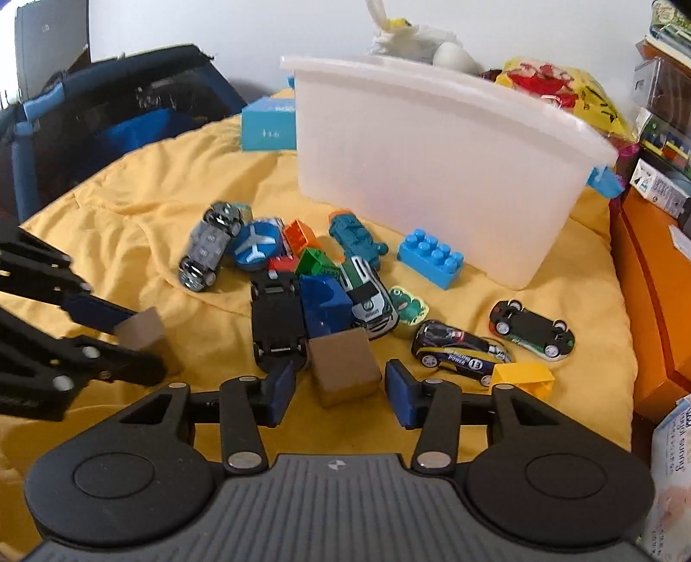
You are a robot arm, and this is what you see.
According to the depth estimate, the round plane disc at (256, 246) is 21.3cm from the camera.
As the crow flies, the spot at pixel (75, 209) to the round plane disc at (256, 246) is 25.5cm.
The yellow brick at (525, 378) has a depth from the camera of 13.8cm.
